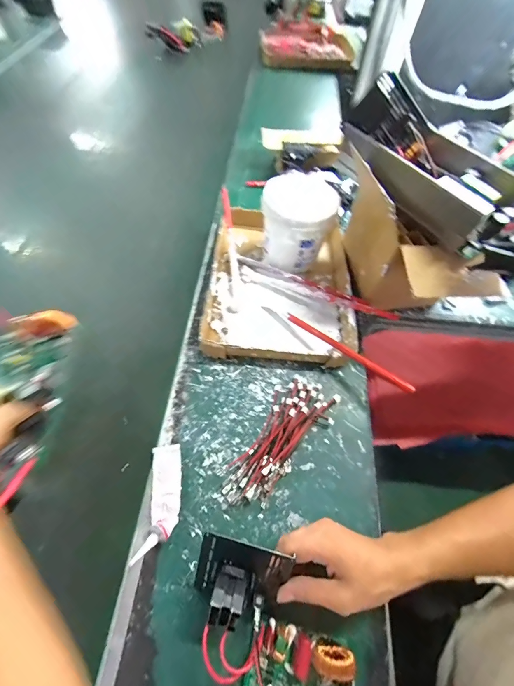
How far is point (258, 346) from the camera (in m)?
0.507
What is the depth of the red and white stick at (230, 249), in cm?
55.8
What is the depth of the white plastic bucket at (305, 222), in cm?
52.1
